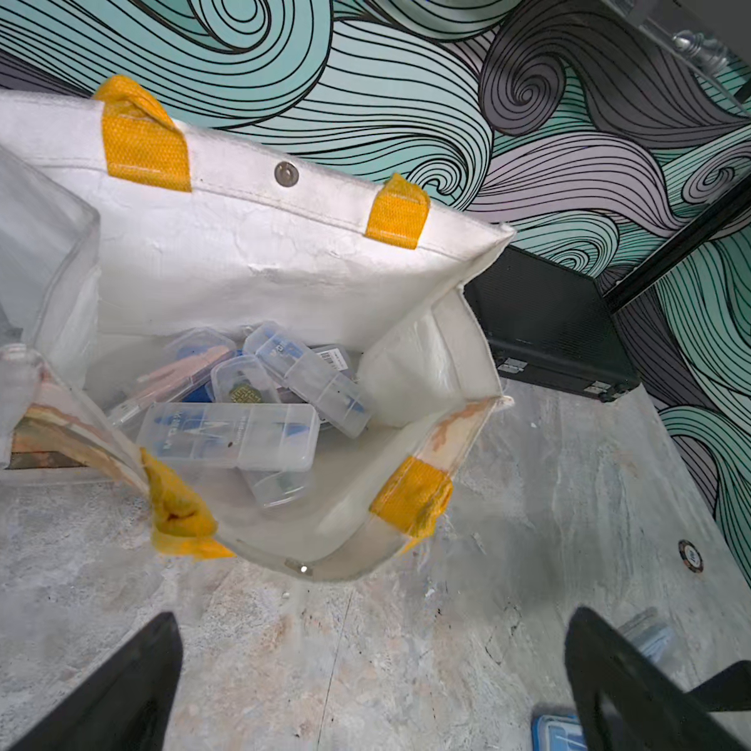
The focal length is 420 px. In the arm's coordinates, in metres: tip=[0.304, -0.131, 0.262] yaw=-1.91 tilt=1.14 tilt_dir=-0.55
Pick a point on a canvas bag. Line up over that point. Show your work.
Canvas bag: pixel (146, 228)
Where the gripper would land: (217, 680)
Error right in the image ≈ -0.100 m
Error up in the image ≈ 0.186 m
Image right, in the arm's axes = (cos(yaw), sin(yaw)) = (cos(-1.91), sin(-1.91)) = (-0.333, -0.943)
Image up, in the arm's axes = (-sin(yaw), cos(yaw)) = (0.943, -0.333)
Move = error right × image right + error up × image up = -0.100 × (-0.333, -0.943) + 0.186 × (0.943, -0.333) = (0.209, 0.032) m
Target = tip + move = (0.304, -0.131) + (0.209, 0.032) = (0.513, -0.099) m
Length of the move = √(0.209² + 0.032²) = 0.211 m
Already lined up (within 0.02 m)? 0.211 ≥ 0.02, so no
